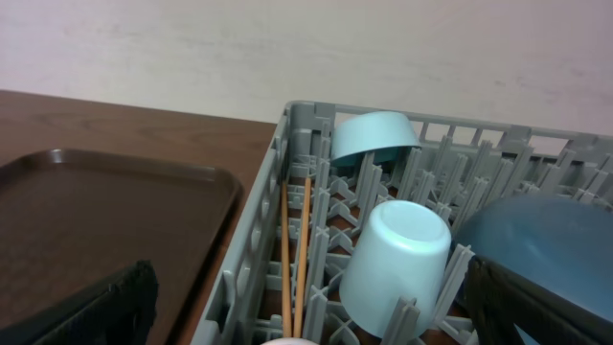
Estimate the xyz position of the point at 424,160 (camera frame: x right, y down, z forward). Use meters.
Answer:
(0.181, -0.016, 0.464)

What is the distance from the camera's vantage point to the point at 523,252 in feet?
0.735

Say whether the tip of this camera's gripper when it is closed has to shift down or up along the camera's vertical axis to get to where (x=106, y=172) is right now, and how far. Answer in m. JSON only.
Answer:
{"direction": "up", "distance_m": 0.033}

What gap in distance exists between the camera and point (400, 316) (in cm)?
18.7

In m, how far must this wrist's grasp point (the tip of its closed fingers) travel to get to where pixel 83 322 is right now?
0.055

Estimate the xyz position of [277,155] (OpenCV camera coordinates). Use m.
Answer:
(-0.028, -0.016, 0.331)

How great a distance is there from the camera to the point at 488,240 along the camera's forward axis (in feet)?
0.817

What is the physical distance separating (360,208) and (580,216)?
0.210 meters

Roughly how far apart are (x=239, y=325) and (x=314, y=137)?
316mm

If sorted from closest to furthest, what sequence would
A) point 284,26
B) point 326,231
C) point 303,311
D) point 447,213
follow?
1. point 326,231
2. point 303,311
3. point 447,213
4. point 284,26

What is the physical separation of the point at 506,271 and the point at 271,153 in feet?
0.799

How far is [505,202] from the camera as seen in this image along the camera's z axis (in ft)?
0.915

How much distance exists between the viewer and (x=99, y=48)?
1.935 feet

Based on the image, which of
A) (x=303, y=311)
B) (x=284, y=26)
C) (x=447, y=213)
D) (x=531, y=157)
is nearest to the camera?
(x=303, y=311)

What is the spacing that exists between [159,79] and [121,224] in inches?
14.43

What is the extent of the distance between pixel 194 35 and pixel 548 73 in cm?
62.2

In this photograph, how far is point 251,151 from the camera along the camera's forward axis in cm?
51.7

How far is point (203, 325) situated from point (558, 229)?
0.864 ft

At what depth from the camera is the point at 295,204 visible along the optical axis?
378mm

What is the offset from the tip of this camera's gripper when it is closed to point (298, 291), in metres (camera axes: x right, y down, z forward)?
(-0.004, 0.069, 0.172)

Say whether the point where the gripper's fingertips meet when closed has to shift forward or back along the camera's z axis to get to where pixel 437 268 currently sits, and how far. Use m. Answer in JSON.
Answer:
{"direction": "forward", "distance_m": 0.110}

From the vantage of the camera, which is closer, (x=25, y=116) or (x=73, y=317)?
(x=73, y=317)

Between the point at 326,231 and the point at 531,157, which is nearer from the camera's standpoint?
the point at 326,231

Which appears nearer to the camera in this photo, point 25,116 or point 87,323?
point 87,323

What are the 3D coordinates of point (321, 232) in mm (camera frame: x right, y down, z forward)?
(13, 45, 227)

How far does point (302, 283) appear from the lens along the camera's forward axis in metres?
0.275

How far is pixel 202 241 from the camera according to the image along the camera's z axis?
0.332m
